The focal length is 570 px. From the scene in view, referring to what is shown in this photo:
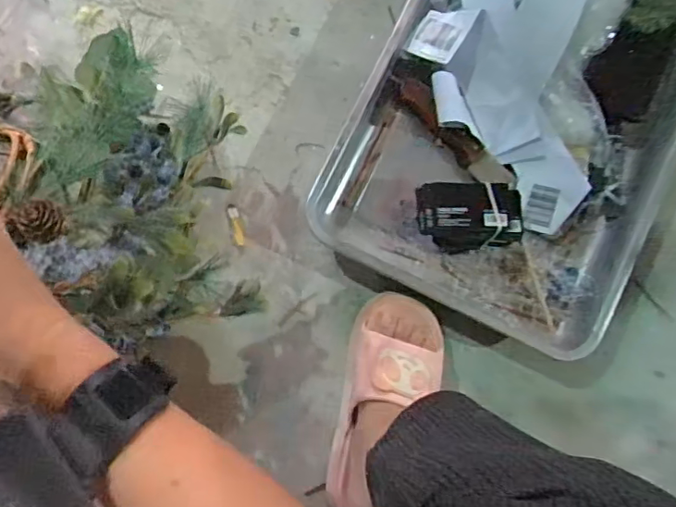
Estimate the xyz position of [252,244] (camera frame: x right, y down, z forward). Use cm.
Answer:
(-10.1, -1.0, 66.3)

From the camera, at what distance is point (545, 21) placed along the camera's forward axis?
2.081 ft

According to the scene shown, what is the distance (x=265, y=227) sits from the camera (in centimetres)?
66.4

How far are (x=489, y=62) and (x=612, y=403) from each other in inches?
20.02

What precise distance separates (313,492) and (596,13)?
24.75 inches

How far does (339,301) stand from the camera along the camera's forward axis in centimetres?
66.1

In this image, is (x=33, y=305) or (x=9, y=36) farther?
(x=9, y=36)

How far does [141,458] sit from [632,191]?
2.080 feet

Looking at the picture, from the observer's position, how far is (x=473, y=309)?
660mm

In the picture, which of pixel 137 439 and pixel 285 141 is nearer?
pixel 137 439

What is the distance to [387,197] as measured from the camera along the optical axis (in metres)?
0.677

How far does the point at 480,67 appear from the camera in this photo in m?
0.665

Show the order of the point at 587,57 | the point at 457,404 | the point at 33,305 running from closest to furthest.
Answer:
1. the point at 33,305
2. the point at 457,404
3. the point at 587,57

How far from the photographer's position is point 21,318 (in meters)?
0.265

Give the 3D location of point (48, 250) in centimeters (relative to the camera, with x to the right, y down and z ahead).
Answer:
(-19.7, -0.2, 37.3)

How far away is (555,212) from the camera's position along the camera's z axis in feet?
2.207

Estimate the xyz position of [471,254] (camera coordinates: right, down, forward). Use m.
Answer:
(0.154, 0.002, 0.672)

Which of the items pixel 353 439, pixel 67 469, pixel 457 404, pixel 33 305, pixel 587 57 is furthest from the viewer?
pixel 587 57

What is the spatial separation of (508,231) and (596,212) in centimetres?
15.8

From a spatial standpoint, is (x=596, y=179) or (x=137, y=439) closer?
(x=137, y=439)

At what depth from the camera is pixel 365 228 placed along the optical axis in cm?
66.8

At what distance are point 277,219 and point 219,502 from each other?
17.43 inches

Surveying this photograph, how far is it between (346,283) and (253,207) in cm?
14.1
